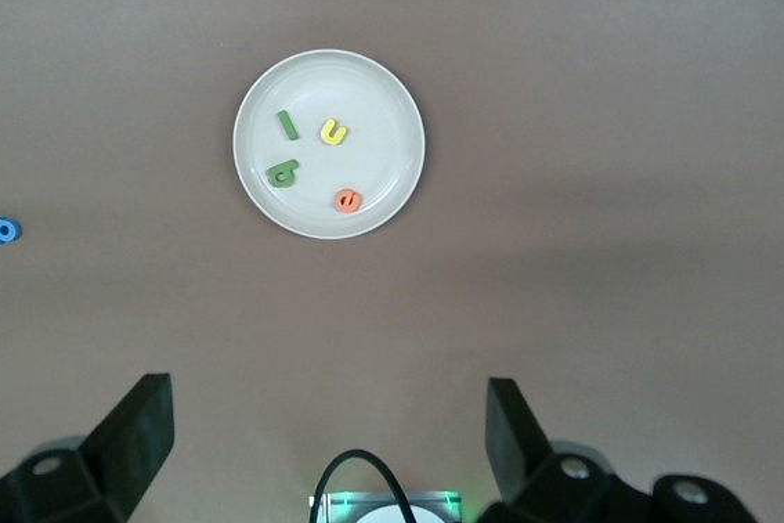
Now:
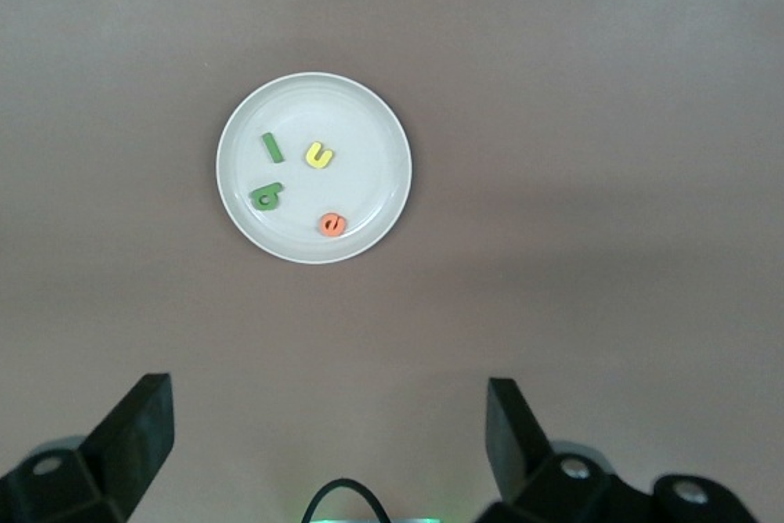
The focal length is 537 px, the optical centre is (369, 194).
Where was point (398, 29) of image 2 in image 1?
[410, 5]
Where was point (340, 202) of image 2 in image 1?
[355, 178]
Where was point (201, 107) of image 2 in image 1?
[217, 86]
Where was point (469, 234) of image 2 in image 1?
[483, 209]
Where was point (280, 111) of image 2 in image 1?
[294, 89]
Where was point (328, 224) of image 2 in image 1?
[343, 200]
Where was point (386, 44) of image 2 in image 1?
[398, 21]
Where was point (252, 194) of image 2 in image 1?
[268, 171]
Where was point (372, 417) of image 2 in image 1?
[390, 390]
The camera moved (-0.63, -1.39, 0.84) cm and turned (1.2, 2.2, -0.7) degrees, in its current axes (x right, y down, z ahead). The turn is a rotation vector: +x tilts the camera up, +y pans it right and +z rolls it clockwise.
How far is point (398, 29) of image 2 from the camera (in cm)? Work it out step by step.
Match in image 1: (410, 5)
Lens distortion: small
Corrected for the turn = (410, 5) rotated by (-1.2, -2.2, 0.7) degrees = (391, 18)
Parallax in y = 18 − 29 = -11 px
Pixels from centre = 18 − 194 = -176 px
Depth = (focal length × move down − pixels from centre × move ahead) / parallax = (537 × (-1.39) − (-176) × 0.84) / (-11) = (-746.43 − (-147.84)) / (-11) = -598.59 / (-11) = 54.4 cm
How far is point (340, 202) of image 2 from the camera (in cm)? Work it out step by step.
Match in image 1: (355, 178)
Lens distortion: small
Corrected for the turn = (355, 178) rotated by (-1.2, -2.2, 0.7) degrees = (334, 189)
Parallax in y = 189 − 202 = -13 px
Pixels from centre = 189 − 194 = -5 px
Depth = (focal length × move down − pixels from centre × move ahead) / parallax = (537 × (-1.39) − (-5) × 0.84) / (-13) = (-746.43 − (-4.2)) / (-13) = -742.23 / (-13) = 57.1 cm
